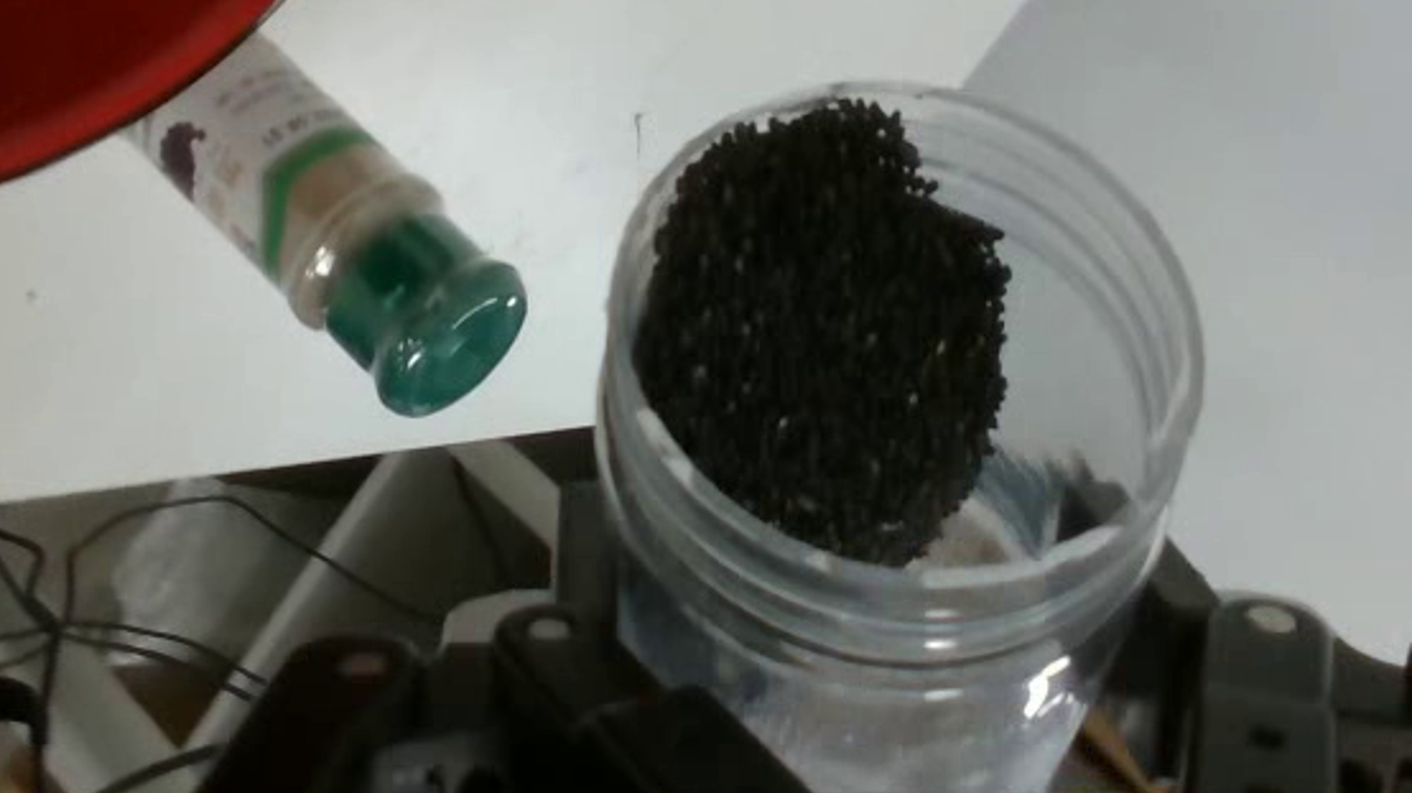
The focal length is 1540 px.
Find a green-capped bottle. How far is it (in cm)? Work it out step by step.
Pixel: (355, 238)
Endpoints: (275, 285), (396, 164)
Apparent size = sqrt((396 - 275)^2 + (285 - 164)^2) = 171 px
Physical size ≈ 3.4 cm
Depth = focal length * physical size / apparent size = 1540 * 3.4 / 171 = 30.6 cm
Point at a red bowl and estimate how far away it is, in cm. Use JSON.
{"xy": [87, 19], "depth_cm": 25.1}
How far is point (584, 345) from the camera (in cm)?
61.4
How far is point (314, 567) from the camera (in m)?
1.36
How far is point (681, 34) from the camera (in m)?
0.50
